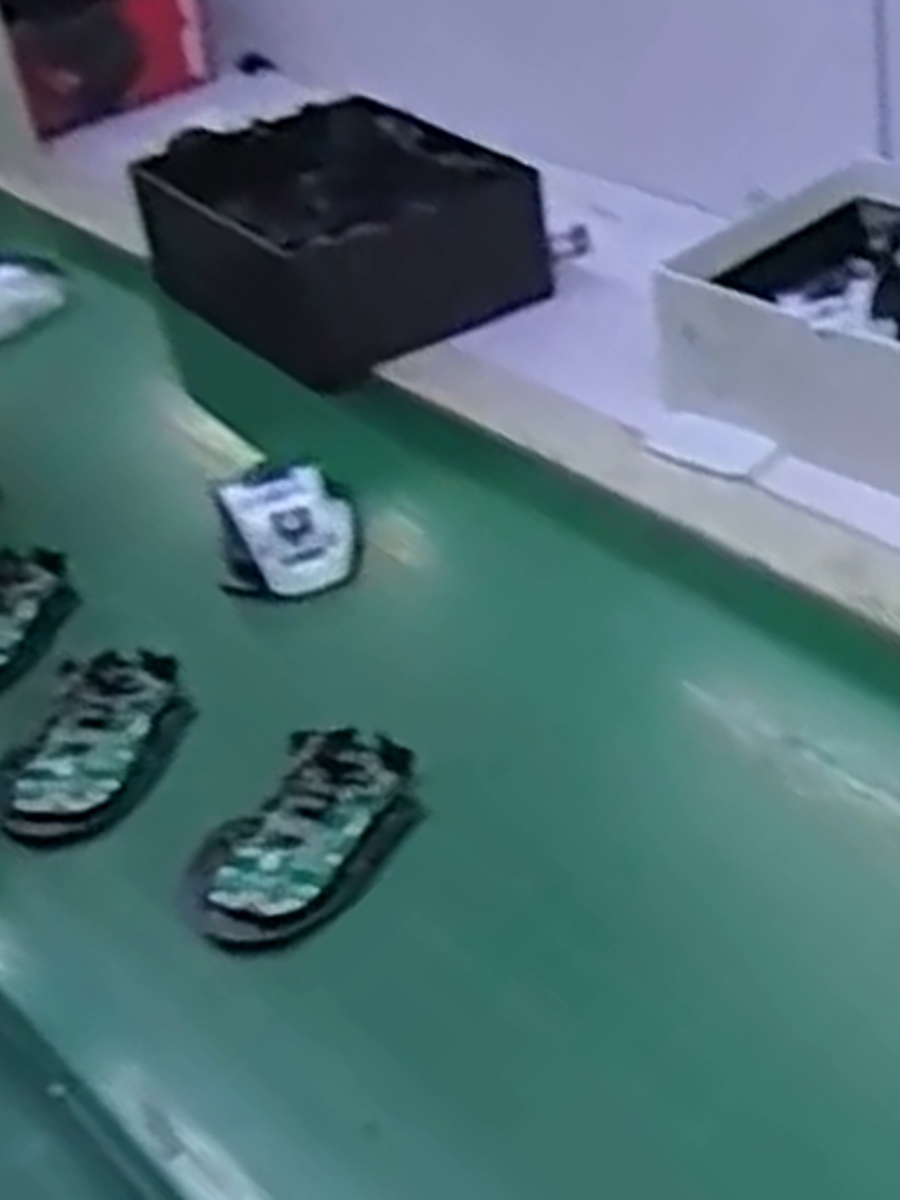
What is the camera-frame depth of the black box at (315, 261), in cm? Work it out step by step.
Opposite edges: (147, 243), (549, 243)
Physical span across the line of sight ≈ 26.2 cm
Span in the image = 549 - 147 = 402 px
Focal length ≈ 1800 px
Depth = focal length · physical span / span in the image = 1800 · 26.2 / 402 = 117.3 cm
